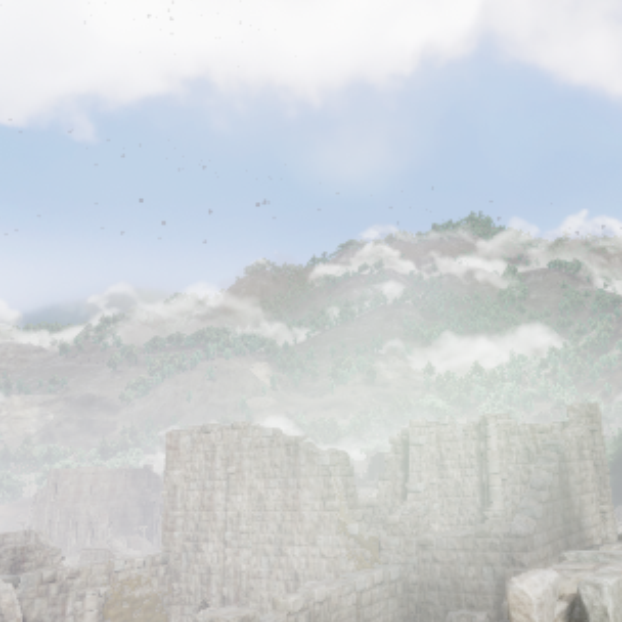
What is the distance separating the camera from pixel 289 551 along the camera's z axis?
3195cm

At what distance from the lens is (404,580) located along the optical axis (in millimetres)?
27128

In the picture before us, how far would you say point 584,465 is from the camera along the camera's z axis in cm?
3094

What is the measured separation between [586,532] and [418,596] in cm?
856

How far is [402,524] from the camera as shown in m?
27.9

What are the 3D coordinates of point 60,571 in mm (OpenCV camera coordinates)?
(-10673, 11194, 31972)

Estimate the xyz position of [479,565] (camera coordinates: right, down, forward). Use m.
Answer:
(6.57, 9.49, 25.82)

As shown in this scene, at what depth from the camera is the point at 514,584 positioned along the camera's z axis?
5.14 meters

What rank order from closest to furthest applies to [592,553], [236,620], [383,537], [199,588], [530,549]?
[592,553] < [236,620] < [530,549] < [383,537] < [199,588]

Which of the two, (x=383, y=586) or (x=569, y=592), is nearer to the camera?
(x=569, y=592)

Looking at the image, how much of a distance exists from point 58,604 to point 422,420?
63.4ft

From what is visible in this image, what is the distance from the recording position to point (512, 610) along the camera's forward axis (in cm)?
511

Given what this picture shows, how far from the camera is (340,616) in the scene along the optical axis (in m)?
23.4

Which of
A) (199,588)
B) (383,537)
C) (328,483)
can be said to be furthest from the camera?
(199,588)

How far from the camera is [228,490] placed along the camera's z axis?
35101 mm

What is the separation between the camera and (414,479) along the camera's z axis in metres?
37.4

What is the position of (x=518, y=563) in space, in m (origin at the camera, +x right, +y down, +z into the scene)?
(7.76, 9.11, 24.82)

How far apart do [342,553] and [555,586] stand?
26.0 m

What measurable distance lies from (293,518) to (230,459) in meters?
4.72

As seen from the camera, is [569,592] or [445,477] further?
[445,477]

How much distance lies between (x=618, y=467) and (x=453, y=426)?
41431 mm

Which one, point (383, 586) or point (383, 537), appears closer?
point (383, 586)

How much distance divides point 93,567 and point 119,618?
2849 millimetres
